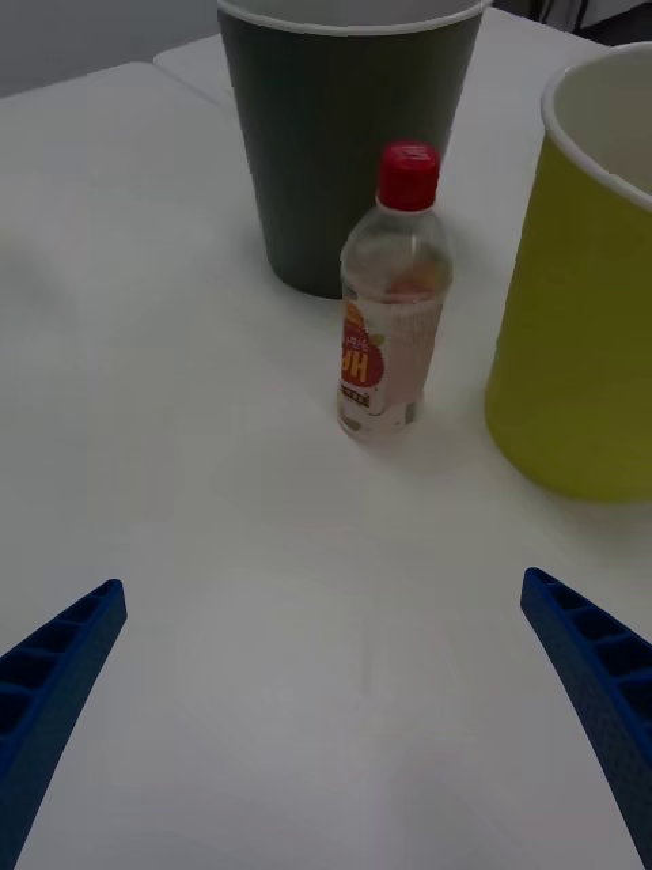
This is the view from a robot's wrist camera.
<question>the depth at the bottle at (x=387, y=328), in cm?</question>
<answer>31.8</answer>
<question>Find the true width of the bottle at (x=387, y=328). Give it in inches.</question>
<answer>2.3</answer>
